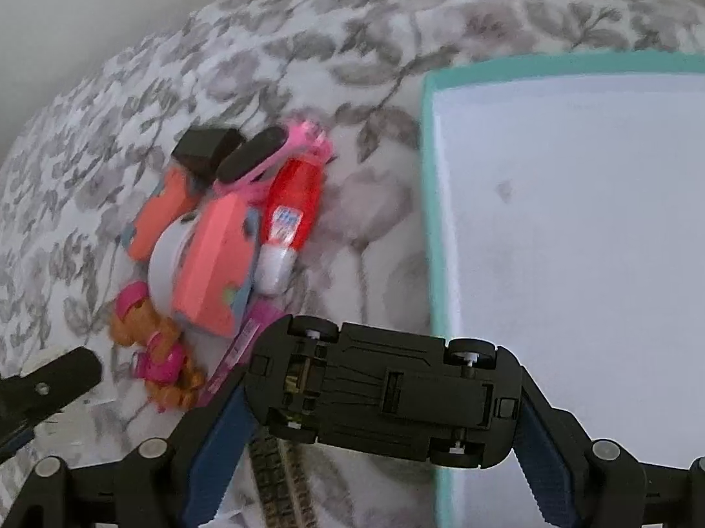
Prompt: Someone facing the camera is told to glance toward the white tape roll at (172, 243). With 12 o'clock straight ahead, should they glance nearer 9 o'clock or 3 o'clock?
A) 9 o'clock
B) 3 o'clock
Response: B

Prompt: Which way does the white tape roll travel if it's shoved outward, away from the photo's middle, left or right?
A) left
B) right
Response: A

